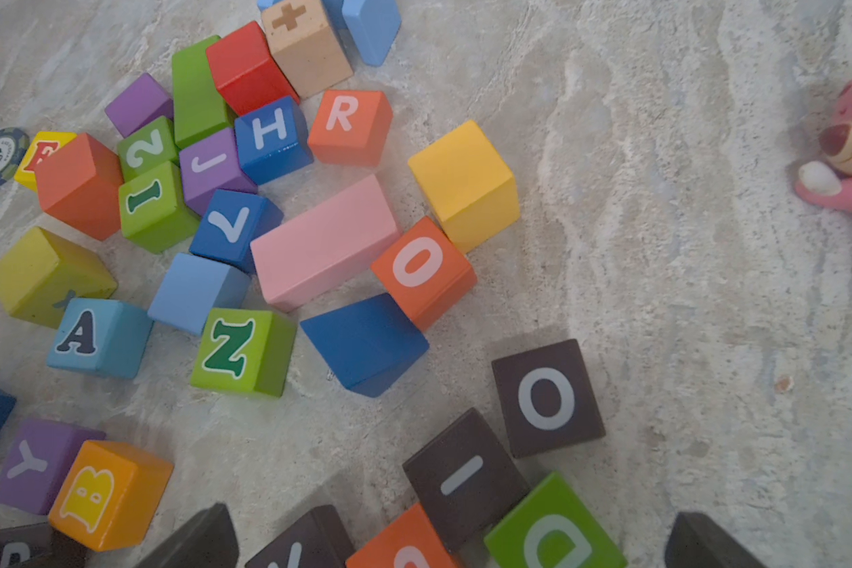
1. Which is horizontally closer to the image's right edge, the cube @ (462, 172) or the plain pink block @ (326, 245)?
the cube
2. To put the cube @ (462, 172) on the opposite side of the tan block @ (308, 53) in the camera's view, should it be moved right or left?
left
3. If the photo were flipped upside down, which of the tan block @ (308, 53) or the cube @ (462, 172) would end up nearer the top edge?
the cube
